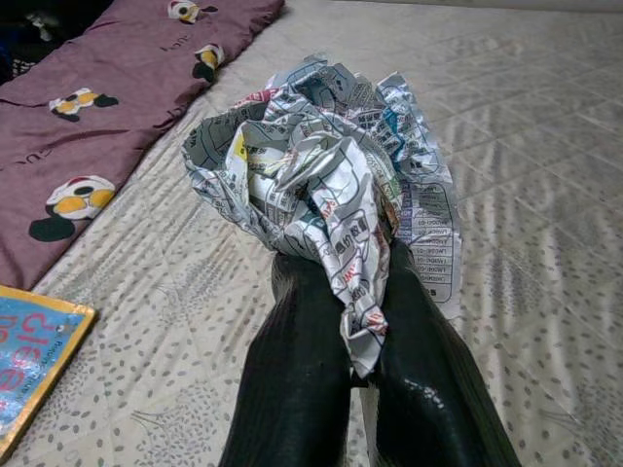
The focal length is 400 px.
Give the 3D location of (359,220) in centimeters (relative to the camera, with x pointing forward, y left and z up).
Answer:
(7.0, -0.9, 0.2)

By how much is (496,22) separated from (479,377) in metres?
1.190

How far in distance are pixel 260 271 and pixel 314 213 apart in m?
0.426

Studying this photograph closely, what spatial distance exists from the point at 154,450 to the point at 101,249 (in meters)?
0.293

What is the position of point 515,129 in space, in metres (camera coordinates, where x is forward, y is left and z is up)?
(0.680, -0.358, 0.177)

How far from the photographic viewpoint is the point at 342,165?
7.7 cm

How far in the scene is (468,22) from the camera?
101.7 centimetres

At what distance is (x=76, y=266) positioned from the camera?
0.527 metres

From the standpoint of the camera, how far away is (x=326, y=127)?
0.300 feet

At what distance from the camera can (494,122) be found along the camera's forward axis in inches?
27.54

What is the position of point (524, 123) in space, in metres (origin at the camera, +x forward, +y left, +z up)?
(0.695, -0.381, 0.193)

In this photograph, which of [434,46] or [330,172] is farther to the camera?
[434,46]

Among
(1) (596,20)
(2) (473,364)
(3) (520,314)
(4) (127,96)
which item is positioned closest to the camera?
(2) (473,364)

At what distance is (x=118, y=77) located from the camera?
872 mm

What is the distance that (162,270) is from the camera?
0.508 m

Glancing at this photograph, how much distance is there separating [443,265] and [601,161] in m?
0.658

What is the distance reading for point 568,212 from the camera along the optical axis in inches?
21.24

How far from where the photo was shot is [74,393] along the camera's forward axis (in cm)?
40.6

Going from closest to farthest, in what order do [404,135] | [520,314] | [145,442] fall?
[404,135]
[145,442]
[520,314]

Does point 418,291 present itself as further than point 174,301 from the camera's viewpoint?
No

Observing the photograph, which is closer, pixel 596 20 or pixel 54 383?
pixel 54 383

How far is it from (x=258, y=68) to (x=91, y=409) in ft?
2.482

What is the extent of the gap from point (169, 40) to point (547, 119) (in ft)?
2.838
